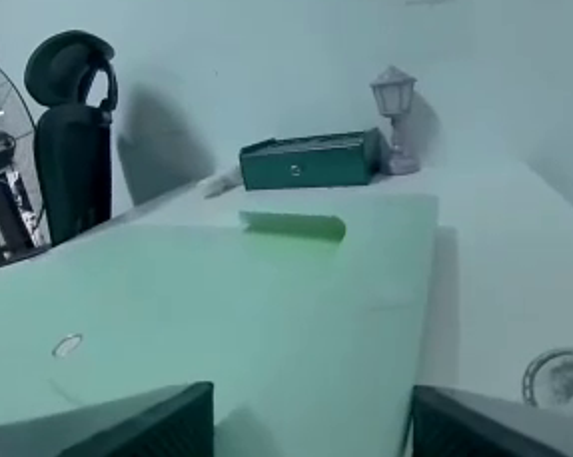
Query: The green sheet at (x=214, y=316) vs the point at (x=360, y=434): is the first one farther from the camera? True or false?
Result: true
